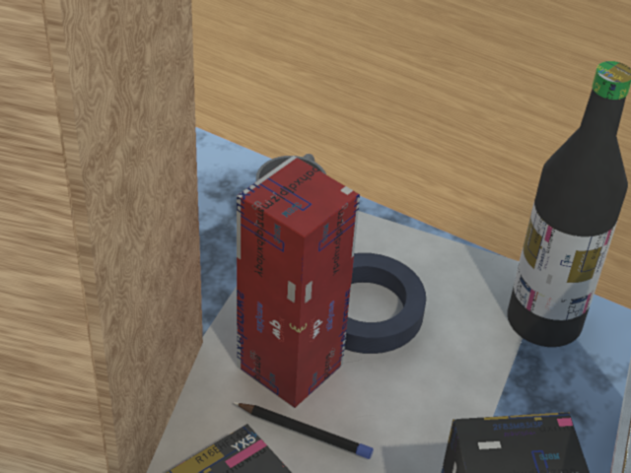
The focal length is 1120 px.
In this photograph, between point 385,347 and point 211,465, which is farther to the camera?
point 385,347

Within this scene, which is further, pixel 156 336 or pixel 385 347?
pixel 385 347

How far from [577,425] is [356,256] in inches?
10.79

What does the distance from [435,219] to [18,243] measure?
1.583m

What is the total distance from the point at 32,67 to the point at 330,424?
50.6cm

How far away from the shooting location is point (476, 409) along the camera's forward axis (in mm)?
1033

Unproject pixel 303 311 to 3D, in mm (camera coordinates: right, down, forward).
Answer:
(-10, 63, 936)

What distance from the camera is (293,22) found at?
8.974 ft

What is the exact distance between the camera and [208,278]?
1139mm

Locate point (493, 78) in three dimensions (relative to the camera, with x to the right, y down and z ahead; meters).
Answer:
(0.415, -0.369, 2.604)

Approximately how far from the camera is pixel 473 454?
2.679 feet

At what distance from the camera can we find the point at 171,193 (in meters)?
0.863

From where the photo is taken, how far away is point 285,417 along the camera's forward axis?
1003mm

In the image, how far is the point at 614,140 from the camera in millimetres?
950

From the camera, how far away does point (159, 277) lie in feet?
2.884

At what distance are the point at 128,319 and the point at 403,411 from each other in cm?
31.6

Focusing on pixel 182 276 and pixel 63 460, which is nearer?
pixel 63 460
